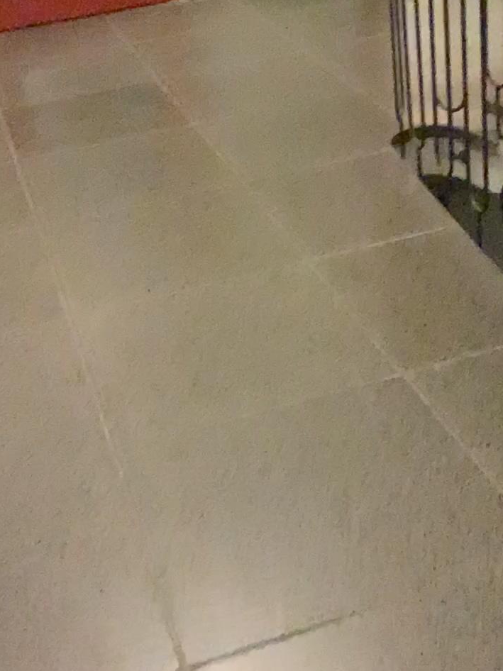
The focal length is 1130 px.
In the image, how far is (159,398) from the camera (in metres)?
2.65

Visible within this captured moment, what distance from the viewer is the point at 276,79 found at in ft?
15.5

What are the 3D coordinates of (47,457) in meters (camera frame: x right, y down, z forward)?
(-0.45, 0.27, 2.50)

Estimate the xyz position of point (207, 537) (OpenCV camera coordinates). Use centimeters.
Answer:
(-8, 39, 221)

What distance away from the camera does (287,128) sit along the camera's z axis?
13.7 ft

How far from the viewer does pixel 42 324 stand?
3019 mm

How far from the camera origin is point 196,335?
2.88m

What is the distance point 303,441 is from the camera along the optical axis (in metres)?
2.44

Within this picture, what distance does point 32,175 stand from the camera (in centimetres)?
402

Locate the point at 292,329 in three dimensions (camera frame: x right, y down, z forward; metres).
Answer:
(0.10, -0.02, 2.84)

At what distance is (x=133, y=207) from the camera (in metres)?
3.65

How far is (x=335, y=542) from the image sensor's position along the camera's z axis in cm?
215
